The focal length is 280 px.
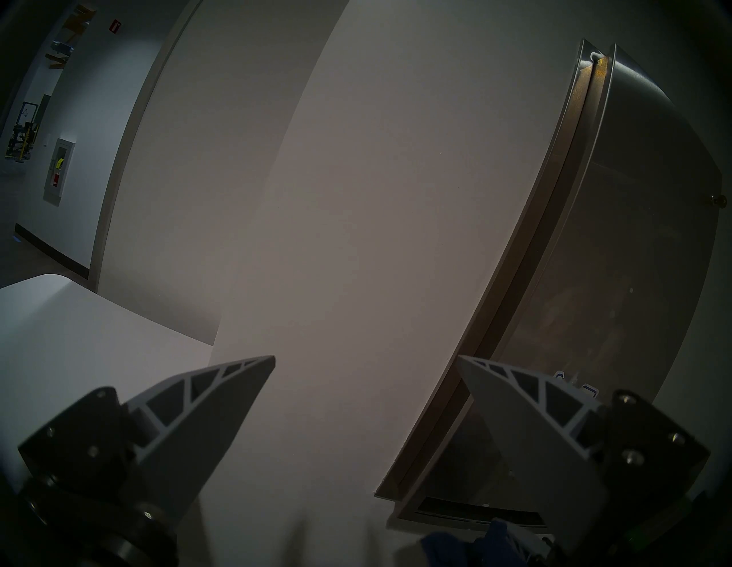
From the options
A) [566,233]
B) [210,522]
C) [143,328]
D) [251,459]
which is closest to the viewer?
[566,233]

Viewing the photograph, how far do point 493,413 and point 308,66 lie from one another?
26.13 inches

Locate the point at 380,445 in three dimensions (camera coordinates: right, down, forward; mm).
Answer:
(21, 219, 363)

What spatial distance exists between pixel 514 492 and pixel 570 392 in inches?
15.46

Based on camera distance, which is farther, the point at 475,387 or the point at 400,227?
the point at 400,227

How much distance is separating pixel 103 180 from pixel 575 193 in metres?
0.943

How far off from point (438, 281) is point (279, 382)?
0.233 metres

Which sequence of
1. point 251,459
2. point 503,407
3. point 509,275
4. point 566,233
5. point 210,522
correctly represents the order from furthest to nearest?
point 210,522 → point 251,459 → point 509,275 → point 566,233 → point 503,407

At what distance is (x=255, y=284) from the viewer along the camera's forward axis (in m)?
0.317

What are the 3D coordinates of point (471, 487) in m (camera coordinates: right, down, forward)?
(0.137, 0.262, 0.324)

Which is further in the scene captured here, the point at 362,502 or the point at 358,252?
the point at 362,502

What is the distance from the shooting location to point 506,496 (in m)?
0.331

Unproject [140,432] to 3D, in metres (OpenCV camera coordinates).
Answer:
(-0.056, 0.037, 0.058)

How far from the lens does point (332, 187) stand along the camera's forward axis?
0.300 m

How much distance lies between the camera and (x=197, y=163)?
0.544 m

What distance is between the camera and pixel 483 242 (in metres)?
0.317

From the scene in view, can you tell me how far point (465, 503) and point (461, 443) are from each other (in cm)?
11.1

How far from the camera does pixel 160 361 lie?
43.0 centimetres

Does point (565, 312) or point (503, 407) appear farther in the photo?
point (565, 312)

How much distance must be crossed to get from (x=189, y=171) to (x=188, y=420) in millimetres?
647

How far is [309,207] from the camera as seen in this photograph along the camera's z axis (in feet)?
0.993

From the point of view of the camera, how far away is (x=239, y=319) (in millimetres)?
325

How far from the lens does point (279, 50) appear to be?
0.501 m
